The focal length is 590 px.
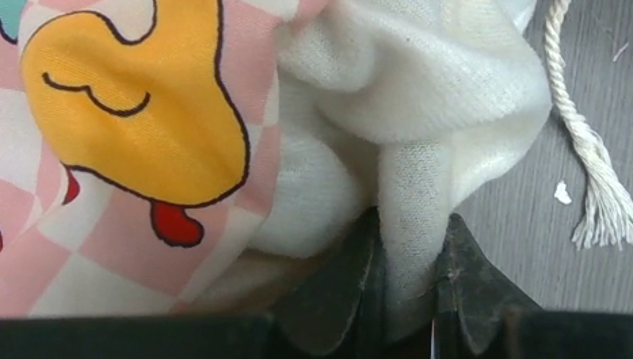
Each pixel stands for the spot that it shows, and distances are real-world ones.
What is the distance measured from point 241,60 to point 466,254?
52 millimetres

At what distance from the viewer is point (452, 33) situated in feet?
0.34

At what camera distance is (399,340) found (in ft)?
0.38

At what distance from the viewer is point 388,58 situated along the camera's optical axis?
0.10 m

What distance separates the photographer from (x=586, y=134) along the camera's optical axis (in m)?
0.23

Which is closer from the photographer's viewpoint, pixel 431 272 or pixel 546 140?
pixel 431 272

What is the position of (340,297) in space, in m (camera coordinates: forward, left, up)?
(0.090, -0.004, -0.018)

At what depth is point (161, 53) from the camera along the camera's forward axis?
0.10m

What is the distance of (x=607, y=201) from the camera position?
0.23m

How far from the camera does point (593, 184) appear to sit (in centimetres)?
23.5

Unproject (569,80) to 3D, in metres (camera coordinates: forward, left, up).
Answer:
(0.232, -0.107, 0.042)

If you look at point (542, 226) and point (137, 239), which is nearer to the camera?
point (137, 239)

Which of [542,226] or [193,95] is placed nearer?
[193,95]

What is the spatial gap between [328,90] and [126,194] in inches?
1.56

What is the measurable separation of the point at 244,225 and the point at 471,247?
4.2cm

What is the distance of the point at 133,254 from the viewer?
11.3 centimetres

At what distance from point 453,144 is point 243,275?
0.167ft

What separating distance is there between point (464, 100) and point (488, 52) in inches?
0.45

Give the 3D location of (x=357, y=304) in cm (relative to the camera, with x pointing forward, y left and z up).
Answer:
(8.6, -0.6, -1.8)

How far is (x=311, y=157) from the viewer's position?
11.5cm

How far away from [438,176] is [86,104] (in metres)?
0.06
